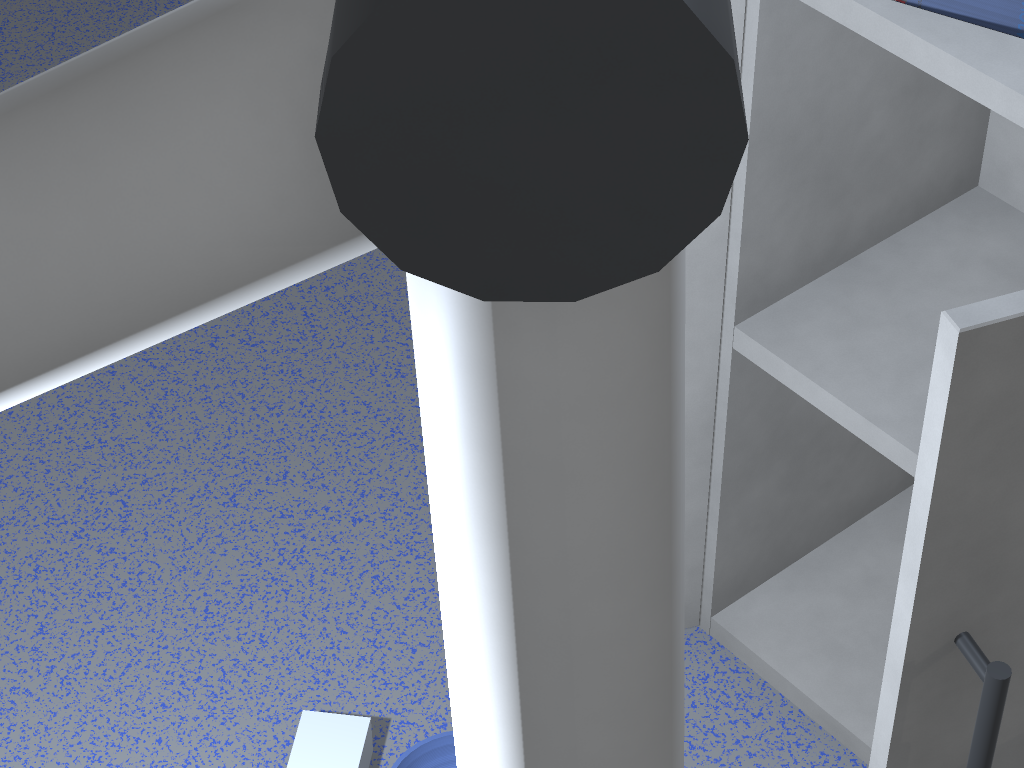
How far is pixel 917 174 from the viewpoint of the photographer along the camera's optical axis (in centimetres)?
129.3

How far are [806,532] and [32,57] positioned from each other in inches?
33.60

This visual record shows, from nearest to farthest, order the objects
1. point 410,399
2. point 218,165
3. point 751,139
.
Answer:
1. point 218,165
2. point 751,139
3. point 410,399

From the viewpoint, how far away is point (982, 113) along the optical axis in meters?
1.31

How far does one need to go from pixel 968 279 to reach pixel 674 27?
2.510 feet

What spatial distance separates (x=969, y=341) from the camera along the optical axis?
88.2cm

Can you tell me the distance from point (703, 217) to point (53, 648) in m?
0.92

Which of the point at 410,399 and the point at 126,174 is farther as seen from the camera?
the point at 410,399

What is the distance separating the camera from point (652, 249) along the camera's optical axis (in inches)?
23.34

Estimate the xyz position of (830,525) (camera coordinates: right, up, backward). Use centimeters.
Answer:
(20.6, -9.1, -144.9)

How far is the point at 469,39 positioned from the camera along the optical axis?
1.803ft

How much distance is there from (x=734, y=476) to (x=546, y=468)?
0.68 meters

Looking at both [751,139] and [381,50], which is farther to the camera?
[751,139]

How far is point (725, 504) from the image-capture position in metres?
1.35

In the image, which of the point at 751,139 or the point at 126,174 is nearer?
the point at 126,174

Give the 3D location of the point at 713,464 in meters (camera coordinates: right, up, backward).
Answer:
(0.119, -0.048, -1.327)

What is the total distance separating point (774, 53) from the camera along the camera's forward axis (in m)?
1.14

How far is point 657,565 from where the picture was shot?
2.362 ft

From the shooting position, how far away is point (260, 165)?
0.59 m

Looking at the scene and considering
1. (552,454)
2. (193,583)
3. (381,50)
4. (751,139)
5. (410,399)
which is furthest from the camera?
(410,399)

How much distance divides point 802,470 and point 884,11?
407 mm

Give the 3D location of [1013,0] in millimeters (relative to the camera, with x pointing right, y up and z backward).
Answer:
(228, 175, -1021)

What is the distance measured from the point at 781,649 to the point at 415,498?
277 mm
